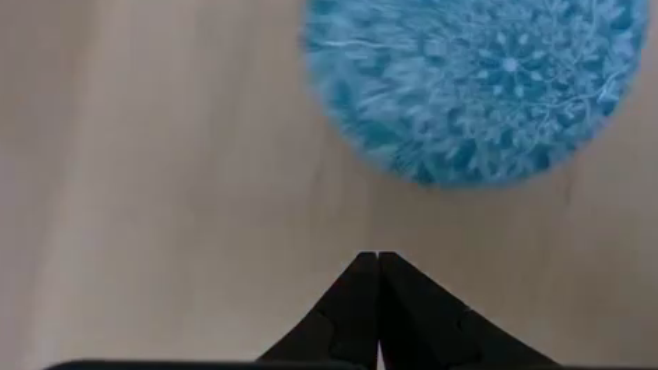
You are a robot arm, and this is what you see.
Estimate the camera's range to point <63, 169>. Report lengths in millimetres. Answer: around 133 millimeters
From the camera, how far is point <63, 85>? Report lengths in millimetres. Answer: around 132 millimeters
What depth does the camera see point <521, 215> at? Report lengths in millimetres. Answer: around 118 millimeters
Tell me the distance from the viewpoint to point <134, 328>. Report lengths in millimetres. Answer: around 132 millimeters
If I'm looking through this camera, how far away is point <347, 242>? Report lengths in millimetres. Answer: around 123 millimeters
